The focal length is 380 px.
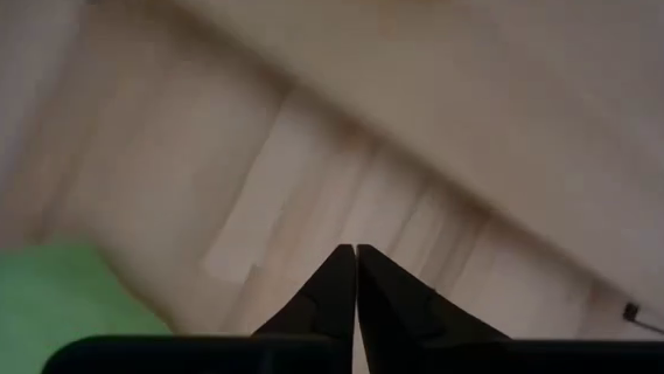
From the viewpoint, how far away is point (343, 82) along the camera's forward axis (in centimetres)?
15.9

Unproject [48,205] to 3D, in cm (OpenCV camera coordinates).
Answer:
(-11.9, 0.8, 15.5)

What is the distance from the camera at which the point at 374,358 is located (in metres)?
0.082

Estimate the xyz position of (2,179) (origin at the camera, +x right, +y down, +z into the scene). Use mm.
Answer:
(-134, -3, 149)

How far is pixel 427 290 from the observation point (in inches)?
2.91

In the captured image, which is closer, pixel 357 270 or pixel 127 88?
pixel 357 270

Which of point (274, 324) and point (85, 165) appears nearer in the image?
point (274, 324)

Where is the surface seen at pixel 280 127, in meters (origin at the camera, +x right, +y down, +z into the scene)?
(-0.025, -0.029, 0.185)

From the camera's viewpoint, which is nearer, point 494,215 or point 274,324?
point 274,324

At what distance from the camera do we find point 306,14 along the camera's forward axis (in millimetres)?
153

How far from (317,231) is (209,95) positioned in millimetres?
84

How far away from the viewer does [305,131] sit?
0.621ft

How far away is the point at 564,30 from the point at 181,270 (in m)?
0.213

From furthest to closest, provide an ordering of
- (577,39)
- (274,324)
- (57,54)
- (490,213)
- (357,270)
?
1. (490,213)
2. (577,39)
3. (57,54)
4. (357,270)
5. (274,324)

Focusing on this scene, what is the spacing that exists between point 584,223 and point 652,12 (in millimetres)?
115

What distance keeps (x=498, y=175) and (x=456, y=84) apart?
0.047m

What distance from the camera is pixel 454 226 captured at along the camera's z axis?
8.76 inches

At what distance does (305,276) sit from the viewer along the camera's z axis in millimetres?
194

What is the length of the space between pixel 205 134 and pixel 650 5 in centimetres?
23.5

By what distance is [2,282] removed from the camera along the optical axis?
0.433 feet

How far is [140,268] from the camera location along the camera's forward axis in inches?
6.61

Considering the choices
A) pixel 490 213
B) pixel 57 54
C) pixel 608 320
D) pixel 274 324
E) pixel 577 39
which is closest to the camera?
pixel 274 324

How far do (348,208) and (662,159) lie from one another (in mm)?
175
